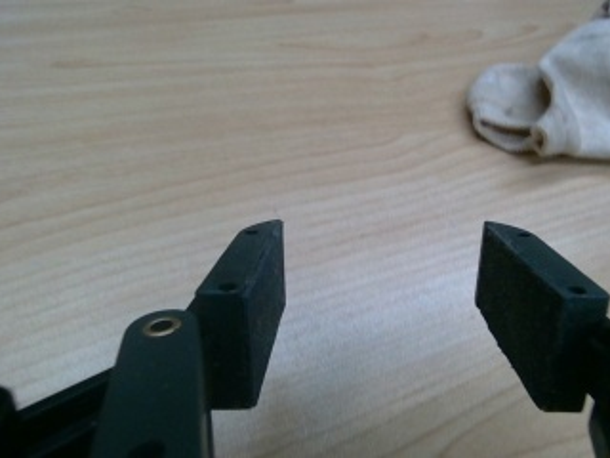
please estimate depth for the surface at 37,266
Maybe 14.2 cm.

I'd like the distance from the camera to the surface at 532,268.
Estimated at 7.4 cm.

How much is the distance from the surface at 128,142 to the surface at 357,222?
Just about 10.3 cm.

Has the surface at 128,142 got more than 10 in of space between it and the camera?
No.

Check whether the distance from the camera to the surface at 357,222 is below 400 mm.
Yes.

